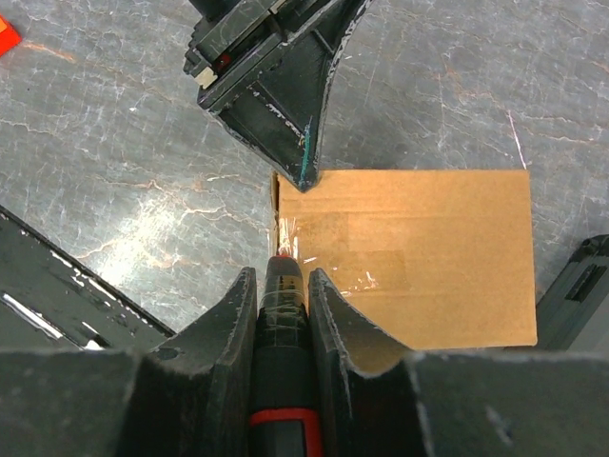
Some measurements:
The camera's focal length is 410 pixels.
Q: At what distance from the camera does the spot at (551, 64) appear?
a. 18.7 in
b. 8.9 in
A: a
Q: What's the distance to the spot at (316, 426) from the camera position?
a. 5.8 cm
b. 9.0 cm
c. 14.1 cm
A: b
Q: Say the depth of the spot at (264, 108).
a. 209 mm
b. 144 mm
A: a
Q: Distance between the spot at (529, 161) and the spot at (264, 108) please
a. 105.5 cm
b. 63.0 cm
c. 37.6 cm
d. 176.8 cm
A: c
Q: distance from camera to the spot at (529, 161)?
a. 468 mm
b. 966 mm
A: a
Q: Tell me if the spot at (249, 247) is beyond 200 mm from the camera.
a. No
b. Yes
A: b
